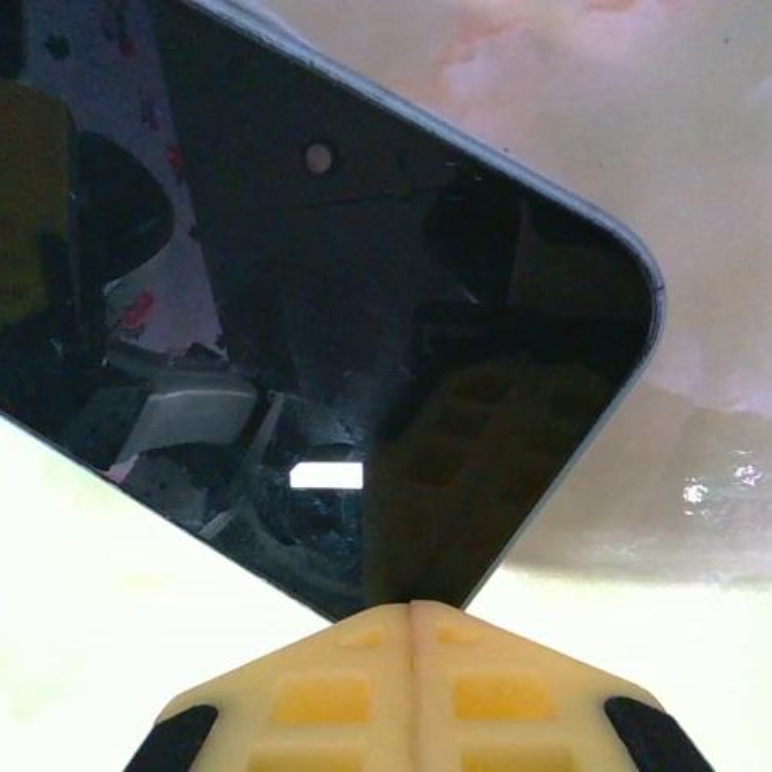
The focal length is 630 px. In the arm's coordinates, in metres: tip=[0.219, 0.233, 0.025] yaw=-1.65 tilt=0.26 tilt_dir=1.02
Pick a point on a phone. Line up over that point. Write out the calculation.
Phone: pixel (362, 322)
Where the gripper would land: (422, 595)
Gap right in the image ≈ -0.008 m
Gap up in the image ≈ 0.045 m
Image right, in the arm's axes = (cos(yaw), sin(yaw)) = (cos(-1.65), sin(-1.65)) = (-0.079, -0.997)
Image up, in the arm's axes = (-sin(yaw), cos(yaw)) = (0.997, -0.079)
Move = gap right * image right + gap up * image up = -0.008 * (-0.079, -0.997) + 0.045 * (0.997, -0.079) = (0.045, 0.004) m
Target = tip + move = (0.219, 0.233) + (0.045, 0.004) = (0.264, 0.237) m
Distance to move = sqrt(0.045^2 + 0.004^2) = 0.045 m
Lined up before moving (within 0.02 m)? 0.045 >= 0.02, so no
